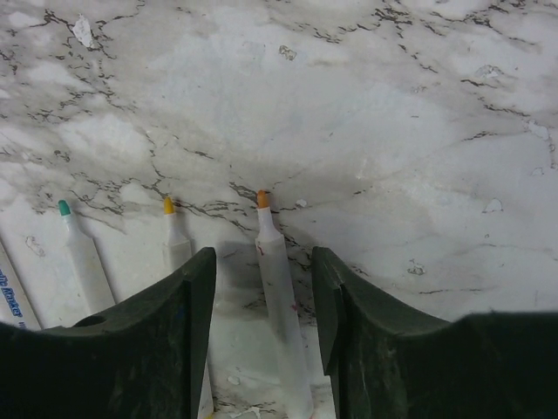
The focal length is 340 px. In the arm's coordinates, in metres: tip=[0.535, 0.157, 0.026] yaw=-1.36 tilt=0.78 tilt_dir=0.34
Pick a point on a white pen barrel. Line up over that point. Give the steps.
White pen barrel: at (272, 252)
Where the gripper would land: (266, 251)
Gap right in the picture ≈ 0.003 m
Gap up in the picture ≈ -0.001 m
Picture right, in the arm's axes = (cos(yaw), sin(yaw)) = (cos(-1.36), sin(-1.36)) = (0.209, -0.978)
Picture up, in the arm's axes = (-sin(yaw), cos(yaw)) = (0.978, 0.209)
Move = gap right × picture right + gap up × picture up = 0.003 × (0.209, -0.978) + (-0.001) × (0.978, 0.209) = (0.000, -0.003) m
Goal = tip + move = (0.535, 0.157) + (0.000, -0.003) = (0.535, 0.154) m
Length of the move = √(0.000² + (-0.003)²) = 0.003 m
Lined up before moving (within 0.02 m)? 0.003 < 0.02, so yes
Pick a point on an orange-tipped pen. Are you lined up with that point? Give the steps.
Orange-tipped pen: at (262, 195)
Where the gripper would land: (266, 251)
Gap right in the picture ≈ -0.001 m
Gap up in the picture ≈ 0.025 m
Picture right, in the arm's axes = (cos(yaw), sin(yaw)) = (cos(-1.36), sin(-1.36)) = (0.209, -0.978)
Picture up, in the arm's axes = (-sin(yaw), cos(yaw)) = (0.978, 0.209)
Move = gap right × picture right + gap up × picture up = -0.001 × (0.209, -0.978) + 0.025 × (0.978, 0.209) = (0.024, 0.006) m
Goal = tip + move = (0.535, 0.157) + (0.024, 0.006) = (0.559, 0.163) m
Length of the move = √(0.024² + 0.006²) = 0.025 m
Lined up (within 0.02 m)? 0.025 ≥ 0.02, so no
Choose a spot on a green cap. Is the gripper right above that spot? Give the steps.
Green cap: at (63, 205)
Where the gripper would land: (266, 251)
Gap right in the picture ≈ -0.093 m
Gap up in the picture ≈ 0.020 m
Picture right, in the arm's axes = (cos(yaw), sin(yaw)) = (cos(-1.36), sin(-1.36)) = (0.209, -0.978)
Picture up, in the arm's axes = (-sin(yaw), cos(yaw)) = (0.978, 0.209)
Move = gap right × picture right + gap up × picture up = -0.093 × (0.209, -0.978) + 0.020 × (0.978, 0.209) = (0.000, 0.095) m
Goal = tip + move = (0.535, 0.157) + (0.000, 0.095) = (0.535, 0.252) m
Length of the move = √(0.000² + 0.095²) = 0.095 m
Lined up (within 0.02 m)? 0.095 ≥ 0.02, so no
